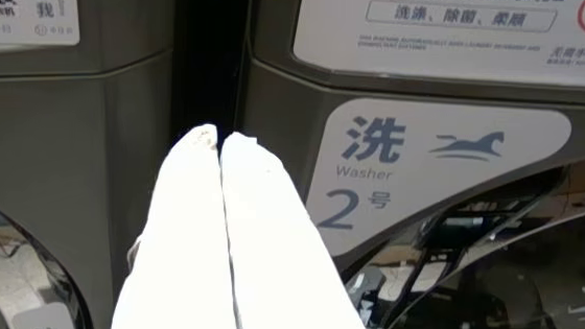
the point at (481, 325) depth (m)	0.643
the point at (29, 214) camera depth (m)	0.477
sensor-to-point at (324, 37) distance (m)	0.407
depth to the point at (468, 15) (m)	0.400
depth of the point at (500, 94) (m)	0.441
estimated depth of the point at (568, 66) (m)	0.430
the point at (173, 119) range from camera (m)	0.481
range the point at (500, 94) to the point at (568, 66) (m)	0.037
